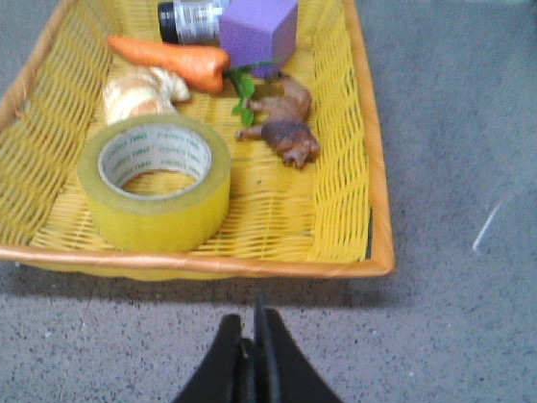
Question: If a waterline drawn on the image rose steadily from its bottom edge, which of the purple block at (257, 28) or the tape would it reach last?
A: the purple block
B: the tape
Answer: A: the purple block

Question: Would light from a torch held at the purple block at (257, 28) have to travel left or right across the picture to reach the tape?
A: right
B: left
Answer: B: left

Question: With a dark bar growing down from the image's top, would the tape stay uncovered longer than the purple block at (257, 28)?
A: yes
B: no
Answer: A: yes

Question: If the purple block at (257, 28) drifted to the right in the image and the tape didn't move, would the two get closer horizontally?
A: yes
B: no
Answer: B: no

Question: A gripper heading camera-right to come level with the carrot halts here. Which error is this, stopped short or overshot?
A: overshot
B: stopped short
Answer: A: overshot

